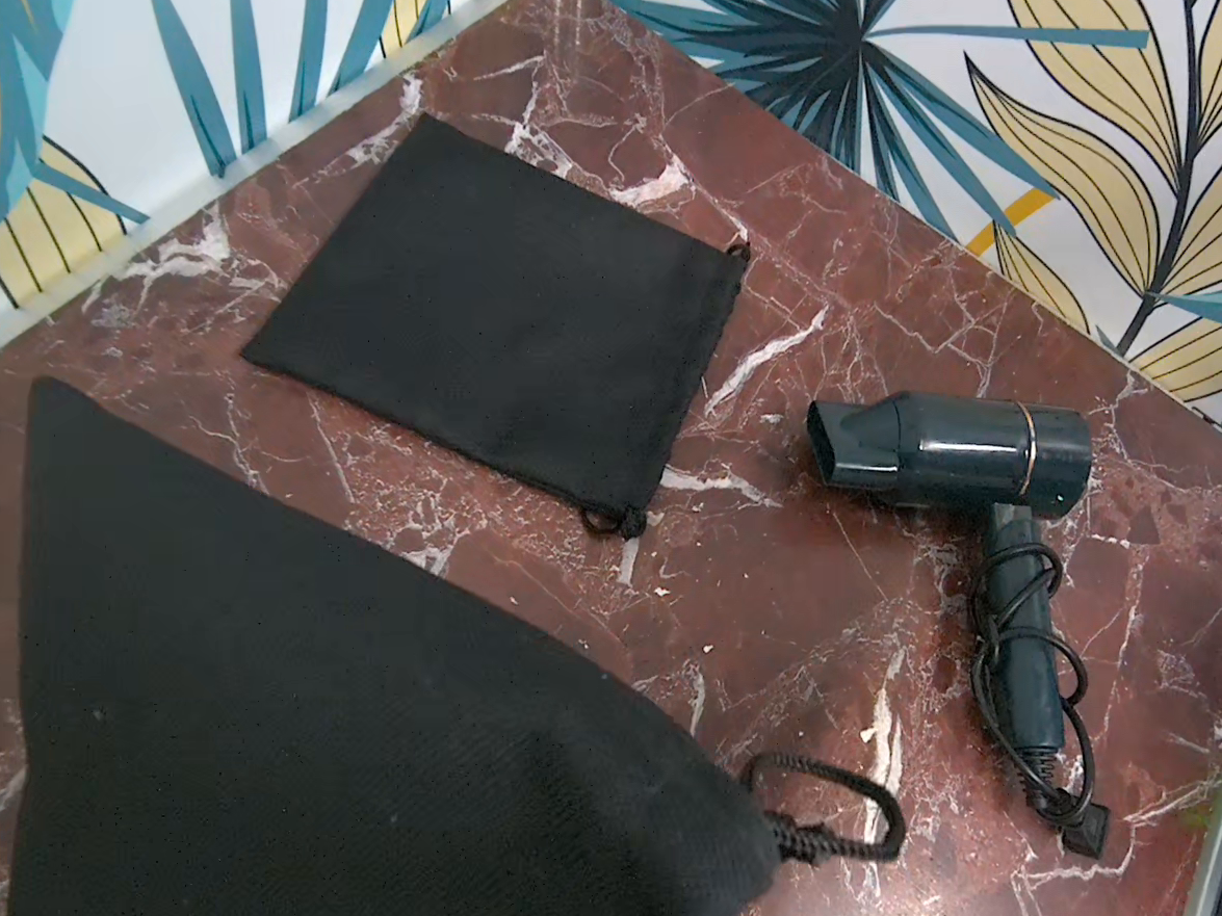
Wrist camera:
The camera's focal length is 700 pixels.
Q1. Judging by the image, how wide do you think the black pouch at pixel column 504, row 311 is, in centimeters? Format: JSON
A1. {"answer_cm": 24.5}

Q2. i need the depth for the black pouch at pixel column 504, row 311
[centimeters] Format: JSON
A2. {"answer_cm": 44.0}

